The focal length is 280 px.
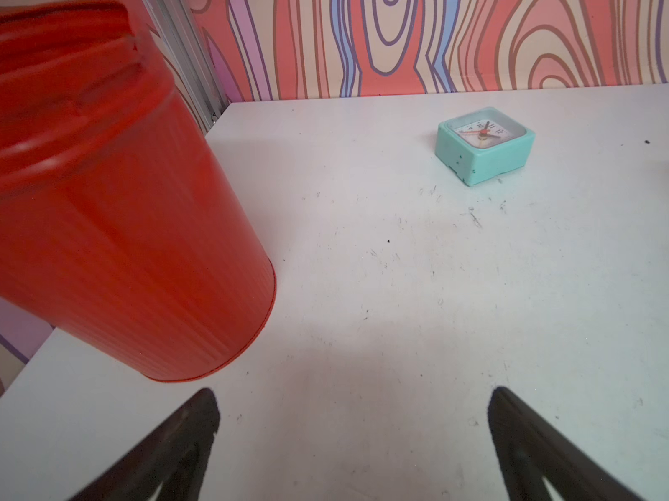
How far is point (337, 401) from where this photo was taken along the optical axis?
0.519ft

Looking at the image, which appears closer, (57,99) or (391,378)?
(57,99)

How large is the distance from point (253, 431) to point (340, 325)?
0.072 m

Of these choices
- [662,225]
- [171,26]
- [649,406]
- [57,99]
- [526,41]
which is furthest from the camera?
[171,26]

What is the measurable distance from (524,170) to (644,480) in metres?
0.208

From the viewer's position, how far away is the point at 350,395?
0.520 ft

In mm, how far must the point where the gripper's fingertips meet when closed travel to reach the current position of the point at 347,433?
67

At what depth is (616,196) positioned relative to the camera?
210 mm

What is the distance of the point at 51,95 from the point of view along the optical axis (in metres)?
0.076

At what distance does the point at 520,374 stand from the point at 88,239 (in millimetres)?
203

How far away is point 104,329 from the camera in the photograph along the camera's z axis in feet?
0.419

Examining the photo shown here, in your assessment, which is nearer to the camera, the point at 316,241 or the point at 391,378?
the point at 391,378

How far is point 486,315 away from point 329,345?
3.97 inches

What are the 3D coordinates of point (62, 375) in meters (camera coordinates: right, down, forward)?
(-0.177, 0.077, 0.196)

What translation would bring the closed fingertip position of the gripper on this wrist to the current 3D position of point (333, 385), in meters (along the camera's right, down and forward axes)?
(-0.005, 0.023, 0.069)

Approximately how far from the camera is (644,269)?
0.171 metres

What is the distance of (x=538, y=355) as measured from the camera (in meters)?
0.154

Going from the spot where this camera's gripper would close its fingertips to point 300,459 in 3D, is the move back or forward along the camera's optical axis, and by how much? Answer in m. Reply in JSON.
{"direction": "forward", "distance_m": 0.051}

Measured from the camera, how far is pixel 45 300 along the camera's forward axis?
0.110 m

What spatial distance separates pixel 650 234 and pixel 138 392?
35.7cm

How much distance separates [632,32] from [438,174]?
0.298 metres

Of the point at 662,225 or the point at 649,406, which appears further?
the point at 662,225

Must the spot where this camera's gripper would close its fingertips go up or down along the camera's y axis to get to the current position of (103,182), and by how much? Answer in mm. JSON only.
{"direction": "up", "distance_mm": 70}

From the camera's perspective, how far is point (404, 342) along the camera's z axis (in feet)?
0.560

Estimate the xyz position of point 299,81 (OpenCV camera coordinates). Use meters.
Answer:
(-0.049, -0.232, 0.412)

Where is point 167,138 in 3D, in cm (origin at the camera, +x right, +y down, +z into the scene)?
(-6.1, -3.9, 10.7)

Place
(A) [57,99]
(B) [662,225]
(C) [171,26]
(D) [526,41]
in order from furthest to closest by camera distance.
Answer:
1. (C) [171,26]
2. (D) [526,41]
3. (B) [662,225]
4. (A) [57,99]
